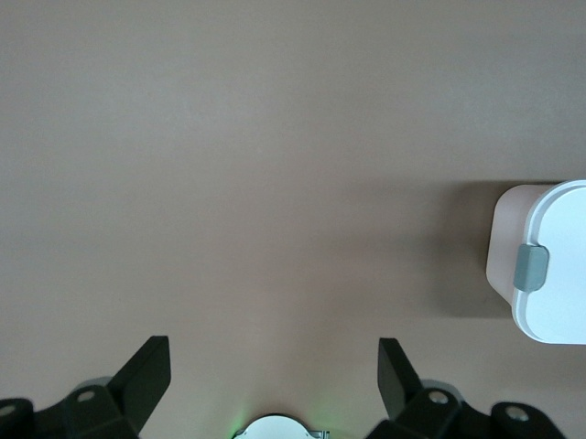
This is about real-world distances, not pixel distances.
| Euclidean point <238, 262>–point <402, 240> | 29 cm |
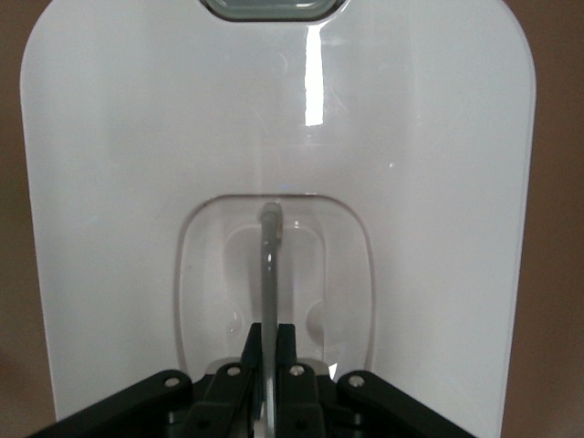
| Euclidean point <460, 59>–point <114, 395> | 17 cm |
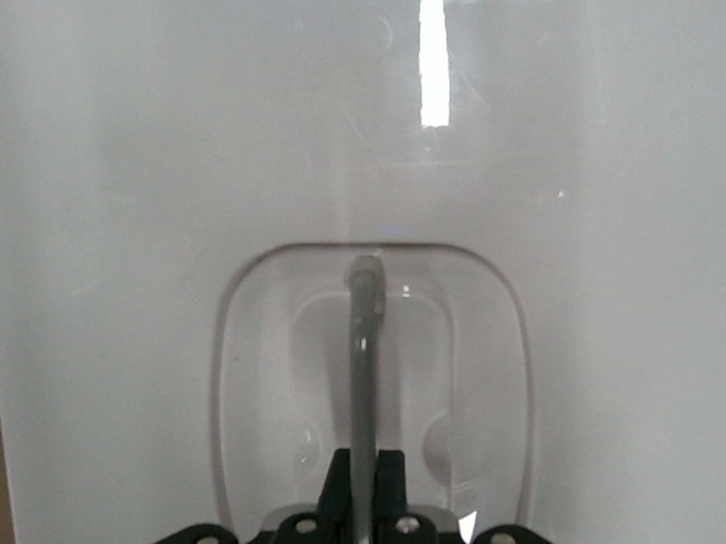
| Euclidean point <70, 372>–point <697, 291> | 17 cm |
